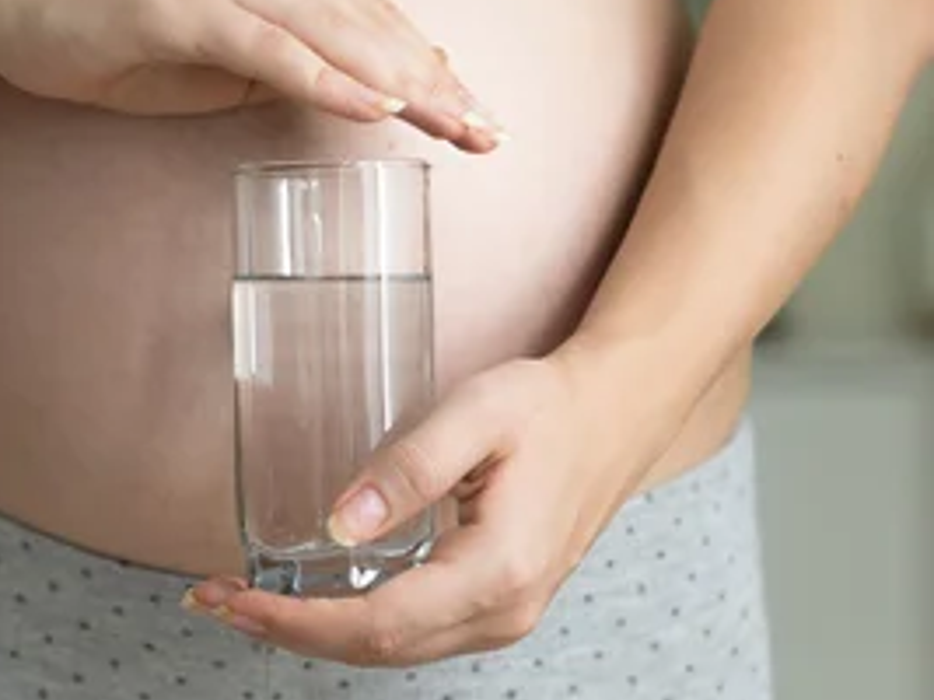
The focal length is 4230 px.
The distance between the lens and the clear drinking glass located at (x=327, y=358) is 1.3 m.
